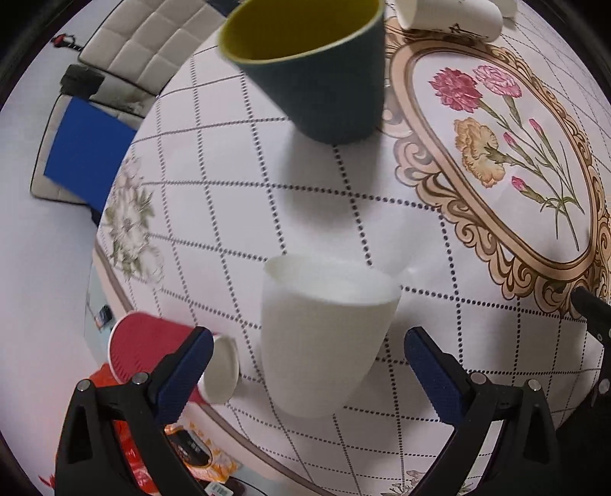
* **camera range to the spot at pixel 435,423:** 6 in
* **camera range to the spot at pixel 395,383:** 6 in
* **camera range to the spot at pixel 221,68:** 7 in
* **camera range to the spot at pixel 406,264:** 6 in
